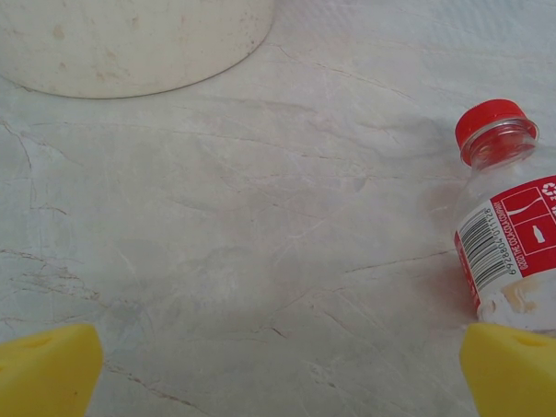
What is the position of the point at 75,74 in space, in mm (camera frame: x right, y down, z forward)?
(-115, -76, 203)

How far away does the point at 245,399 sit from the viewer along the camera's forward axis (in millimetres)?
128

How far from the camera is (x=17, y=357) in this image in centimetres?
7.2

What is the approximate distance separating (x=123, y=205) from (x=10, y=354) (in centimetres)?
10.9

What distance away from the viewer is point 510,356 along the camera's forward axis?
76mm

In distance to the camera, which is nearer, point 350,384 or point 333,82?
point 350,384

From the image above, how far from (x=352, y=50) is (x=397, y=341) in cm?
21.2

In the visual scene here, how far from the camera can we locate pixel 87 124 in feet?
0.686

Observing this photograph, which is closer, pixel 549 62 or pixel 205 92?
pixel 205 92

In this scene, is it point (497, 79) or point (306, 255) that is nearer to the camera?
point (306, 255)

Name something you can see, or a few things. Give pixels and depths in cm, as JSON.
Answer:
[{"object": "red-capped bottle", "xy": [517, 234], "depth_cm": 11.6}]

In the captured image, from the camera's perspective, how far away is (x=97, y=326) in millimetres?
141

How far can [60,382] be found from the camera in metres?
0.078

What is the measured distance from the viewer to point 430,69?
256 mm

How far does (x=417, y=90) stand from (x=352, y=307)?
16.3cm

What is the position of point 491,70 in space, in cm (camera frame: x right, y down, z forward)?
(15.4, -10.0, 25.9)

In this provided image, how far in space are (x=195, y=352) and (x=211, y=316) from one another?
0.015 metres

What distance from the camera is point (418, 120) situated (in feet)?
0.730
